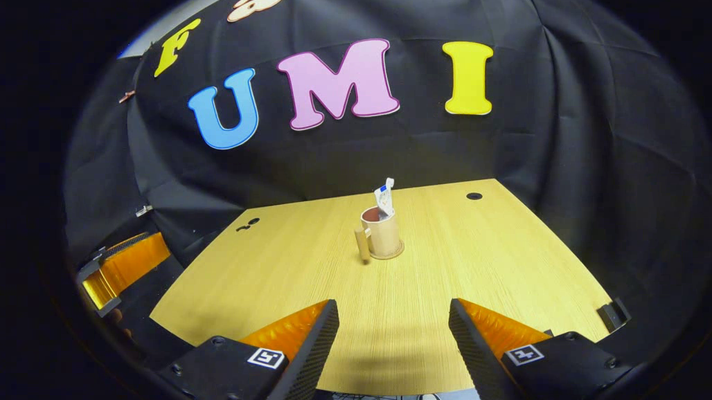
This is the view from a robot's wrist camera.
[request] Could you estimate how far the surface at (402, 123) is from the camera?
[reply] The surface at (402, 123) sits about 689 millimetres away.
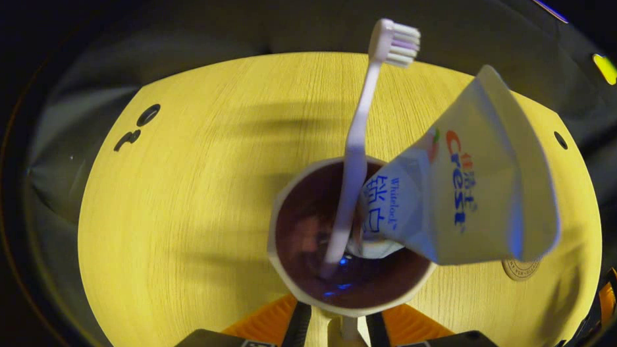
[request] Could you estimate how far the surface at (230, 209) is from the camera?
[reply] The surface at (230, 209) sits about 186 millimetres away.
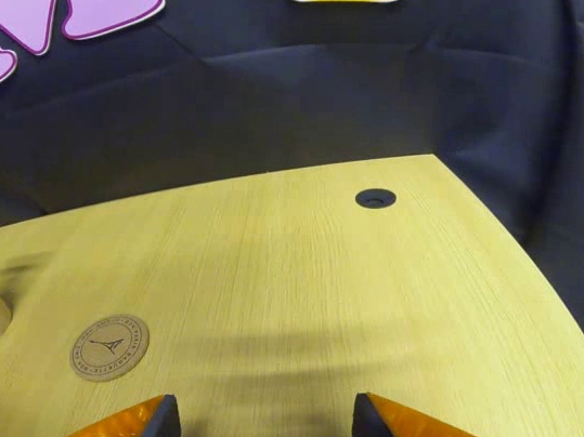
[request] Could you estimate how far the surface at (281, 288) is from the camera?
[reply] The surface at (281, 288) sits about 346 millimetres away.
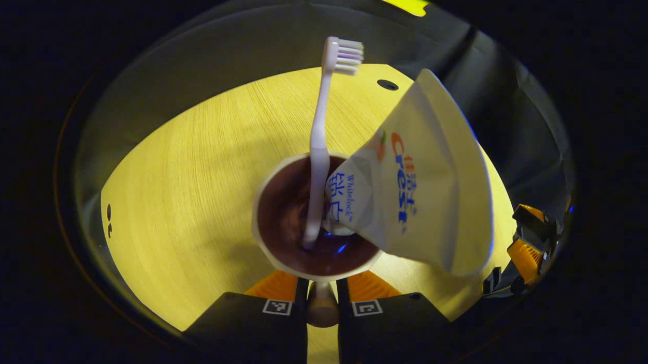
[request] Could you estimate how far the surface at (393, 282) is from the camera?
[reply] The surface at (393, 282) sits about 161 millimetres away.
